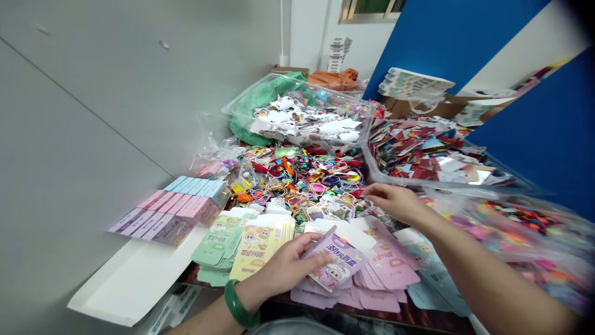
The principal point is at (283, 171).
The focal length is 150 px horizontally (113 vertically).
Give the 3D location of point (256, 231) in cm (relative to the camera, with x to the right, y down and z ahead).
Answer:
(-5.8, 16.9, 31.0)

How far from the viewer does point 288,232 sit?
312mm

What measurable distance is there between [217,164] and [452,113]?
1295mm

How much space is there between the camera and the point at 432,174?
1.231ft

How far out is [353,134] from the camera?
0.459 m

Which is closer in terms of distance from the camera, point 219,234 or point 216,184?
point 219,234

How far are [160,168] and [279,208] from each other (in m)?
0.334

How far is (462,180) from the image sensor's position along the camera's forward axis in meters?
0.355

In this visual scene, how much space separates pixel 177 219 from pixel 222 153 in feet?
0.940

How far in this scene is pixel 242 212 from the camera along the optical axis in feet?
1.173

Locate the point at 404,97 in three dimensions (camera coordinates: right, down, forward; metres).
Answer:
(0.681, -0.557, 0.822)

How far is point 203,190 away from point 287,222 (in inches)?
9.23

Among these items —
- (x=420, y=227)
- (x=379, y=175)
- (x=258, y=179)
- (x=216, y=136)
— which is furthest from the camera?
(x=216, y=136)

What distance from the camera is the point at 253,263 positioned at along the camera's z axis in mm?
272

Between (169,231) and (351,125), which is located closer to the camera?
(169,231)

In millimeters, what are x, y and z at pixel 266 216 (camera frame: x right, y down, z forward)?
(-40, 137, 335)

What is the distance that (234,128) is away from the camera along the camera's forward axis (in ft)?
2.054

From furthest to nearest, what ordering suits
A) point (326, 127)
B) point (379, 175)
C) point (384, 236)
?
point (326, 127) > point (379, 175) > point (384, 236)

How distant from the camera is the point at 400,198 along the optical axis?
0.238 meters

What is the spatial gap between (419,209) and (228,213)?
14.76 inches

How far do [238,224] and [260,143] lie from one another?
0.420 m

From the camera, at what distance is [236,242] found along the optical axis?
0.301m

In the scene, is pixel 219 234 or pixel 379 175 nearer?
pixel 219 234
